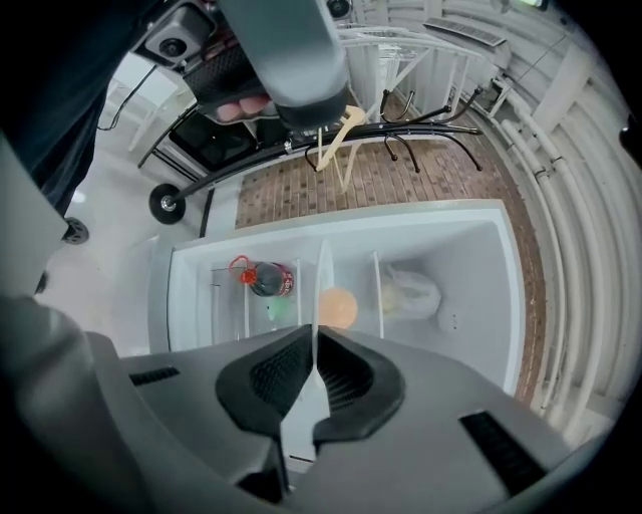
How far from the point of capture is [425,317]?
1.229 ft

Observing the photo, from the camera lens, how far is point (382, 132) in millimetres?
437

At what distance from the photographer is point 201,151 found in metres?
0.696

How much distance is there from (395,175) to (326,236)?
872mm

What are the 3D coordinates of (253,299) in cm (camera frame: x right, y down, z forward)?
(-21.2, 14.5, 44.5)

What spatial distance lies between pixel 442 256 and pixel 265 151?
776mm

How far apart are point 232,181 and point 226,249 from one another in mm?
1129

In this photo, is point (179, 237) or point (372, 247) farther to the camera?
point (179, 237)

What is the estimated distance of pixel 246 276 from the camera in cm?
35.6

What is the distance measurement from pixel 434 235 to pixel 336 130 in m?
0.502

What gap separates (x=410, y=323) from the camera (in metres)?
0.543

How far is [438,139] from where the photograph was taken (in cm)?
76.7

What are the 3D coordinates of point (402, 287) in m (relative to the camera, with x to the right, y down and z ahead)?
(0.253, 0.105, 0.429)

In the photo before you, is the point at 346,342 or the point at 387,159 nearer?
the point at 346,342

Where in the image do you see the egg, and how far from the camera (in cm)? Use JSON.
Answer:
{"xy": [339, 307], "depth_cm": 13.8}

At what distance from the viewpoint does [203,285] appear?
40.5cm

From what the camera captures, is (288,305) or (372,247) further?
(288,305)

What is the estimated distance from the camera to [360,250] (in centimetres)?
36.7

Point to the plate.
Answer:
(322, 261)
